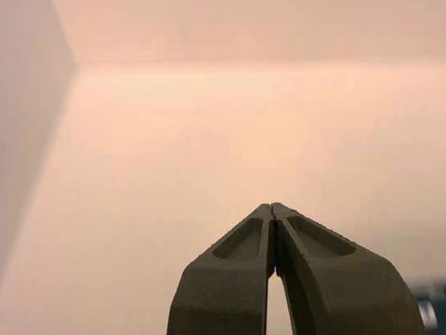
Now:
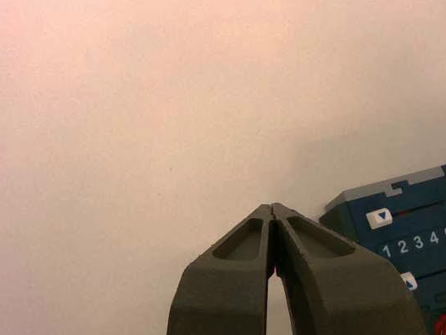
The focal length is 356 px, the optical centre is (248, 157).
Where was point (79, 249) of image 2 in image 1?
[135, 307]
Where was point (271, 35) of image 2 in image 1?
[326, 144]
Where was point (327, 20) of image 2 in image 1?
[375, 138]
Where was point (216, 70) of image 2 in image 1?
[276, 167]
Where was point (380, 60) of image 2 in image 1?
[422, 176]
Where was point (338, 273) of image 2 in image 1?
on the gripper
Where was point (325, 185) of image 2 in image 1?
hidden
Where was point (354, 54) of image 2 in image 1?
[399, 168]
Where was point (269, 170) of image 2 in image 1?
hidden
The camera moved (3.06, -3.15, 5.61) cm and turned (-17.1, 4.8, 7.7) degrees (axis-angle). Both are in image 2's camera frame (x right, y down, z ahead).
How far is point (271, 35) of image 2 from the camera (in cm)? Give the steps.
Match in image 1: (326, 144)
Lens distortion: small
Corrected for the turn = (326, 144) rotated by (17.1, -4.8, -7.7) degrees = (289, 25)
Disparity in x = 289 - 271 = 18 px
Pixels from centre = 289 - 248 = 41 px
Depth = (focal length × move right - pixels from centre × move ahead) / disparity = (356 × 3.06 - 41 × 5.61) / 18 = (1089.36 - 230.01) / 18 = 859.35 / 18 = 47.7 cm
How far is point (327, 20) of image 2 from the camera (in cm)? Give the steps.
Match in image 1: (375, 138)
Lens distortion: small
Corrected for the turn = (375, 138) rotated by (17.1, -4.8, -7.7) degrees = (339, 12)
Disparity in x = 339 - 327 = 12 px
Pixels from centre = 339 - 248 = 91 px
Depth = (focal length × move right - pixels from centre × move ahead) / disparity = (356 × 3.06 - 91 × 5.61) / 12 = (1089.36 - 510.51) / 12 = 578.85 / 12 = 48.2 cm
